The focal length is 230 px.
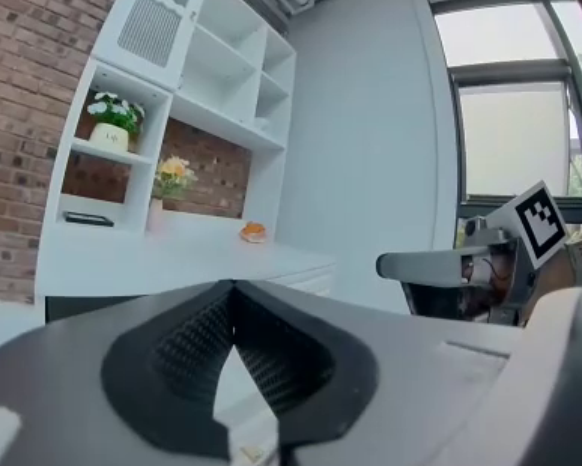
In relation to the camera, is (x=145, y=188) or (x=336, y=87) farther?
(x=336, y=87)

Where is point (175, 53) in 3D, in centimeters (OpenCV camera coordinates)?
(-37.0, -60.0, 53.6)

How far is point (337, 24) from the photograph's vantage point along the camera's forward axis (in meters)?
1.330

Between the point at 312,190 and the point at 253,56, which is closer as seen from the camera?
the point at 253,56

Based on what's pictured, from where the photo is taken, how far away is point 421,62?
3.632 ft

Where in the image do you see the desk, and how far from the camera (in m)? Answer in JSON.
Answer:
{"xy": [173, 251], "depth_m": 0.574}

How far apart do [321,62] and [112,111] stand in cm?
154.4

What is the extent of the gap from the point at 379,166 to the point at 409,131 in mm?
264

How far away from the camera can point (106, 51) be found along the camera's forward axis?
0.356m

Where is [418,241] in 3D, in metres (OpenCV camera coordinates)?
(0.671, 0.065, 1.201)

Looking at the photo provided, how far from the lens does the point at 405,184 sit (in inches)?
48.20

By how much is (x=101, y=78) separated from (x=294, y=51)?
1139 mm

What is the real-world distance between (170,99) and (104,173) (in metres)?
0.432

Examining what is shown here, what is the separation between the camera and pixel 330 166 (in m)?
1.425

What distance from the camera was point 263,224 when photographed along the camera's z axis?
1243mm

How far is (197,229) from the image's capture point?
1023 mm

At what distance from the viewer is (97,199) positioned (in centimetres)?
68.8

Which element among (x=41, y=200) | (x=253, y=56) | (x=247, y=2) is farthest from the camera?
(x=247, y=2)
